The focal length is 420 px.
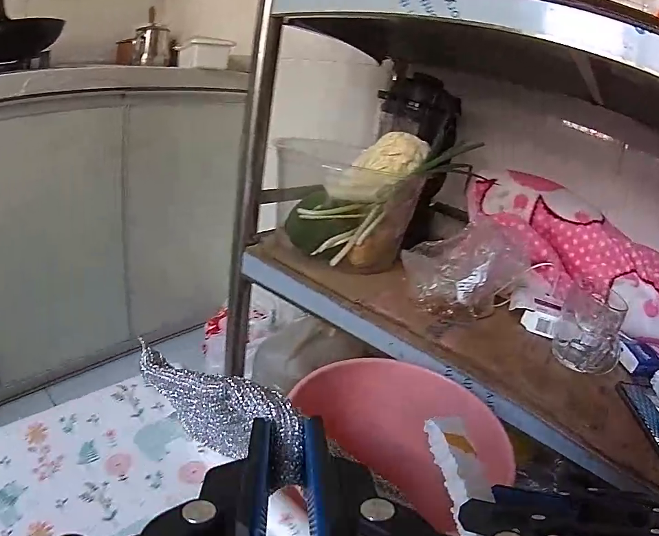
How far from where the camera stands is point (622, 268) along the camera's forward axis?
1.786ft

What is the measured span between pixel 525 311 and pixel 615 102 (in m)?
0.346

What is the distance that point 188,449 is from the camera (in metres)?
0.301

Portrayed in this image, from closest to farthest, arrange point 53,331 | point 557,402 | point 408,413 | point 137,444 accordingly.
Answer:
1. point 137,444
2. point 557,402
3. point 408,413
4. point 53,331

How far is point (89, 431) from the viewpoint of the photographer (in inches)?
11.31

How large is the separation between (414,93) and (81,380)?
1034mm

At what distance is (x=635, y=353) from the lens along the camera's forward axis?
1.539ft

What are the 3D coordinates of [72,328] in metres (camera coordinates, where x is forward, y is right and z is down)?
(0.908, -0.636, 0.135)

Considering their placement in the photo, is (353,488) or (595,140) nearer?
(353,488)

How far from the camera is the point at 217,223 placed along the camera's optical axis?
1172mm

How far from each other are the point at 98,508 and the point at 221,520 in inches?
9.56

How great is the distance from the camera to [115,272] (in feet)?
3.150

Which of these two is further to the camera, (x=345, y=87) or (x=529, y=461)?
(x=345, y=87)

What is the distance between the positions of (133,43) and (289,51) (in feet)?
1.627

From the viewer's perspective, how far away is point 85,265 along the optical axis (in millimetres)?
887

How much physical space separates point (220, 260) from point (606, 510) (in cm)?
118.1

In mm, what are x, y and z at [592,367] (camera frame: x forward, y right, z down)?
(416, 310, 104)

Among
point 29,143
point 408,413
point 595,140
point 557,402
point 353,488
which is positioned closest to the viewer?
point 353,488

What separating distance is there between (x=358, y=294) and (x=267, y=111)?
28.6 centimetres

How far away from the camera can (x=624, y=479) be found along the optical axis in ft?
1.043

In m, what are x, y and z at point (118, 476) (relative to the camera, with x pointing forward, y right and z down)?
(0.261, -0.157, 0.154)

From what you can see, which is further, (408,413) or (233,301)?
(233,301)

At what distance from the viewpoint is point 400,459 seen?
477 mm
